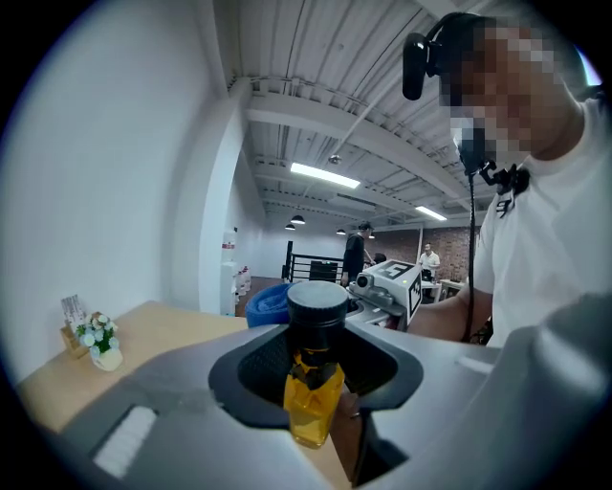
Input: What's the z-distance of the spot at (412, 212) from the camera in meters? Reply in plain English.
Output: 3.85 m from the camera.
Input: What's the z-distance of the spot at (215, 300) from the camera in meters? Reply in plain English.
Output: 1.29 m from the camera.
Input: What's the z-distance of the spot at (406, 160) from the camera in meters? Reply in plain English.
Output: 1.59 m from the camera.
Input: What's the z-distance of the spot at (349, 207) from the camera in meters? Reply in plain English.
Output: 4.35 m from the camera.
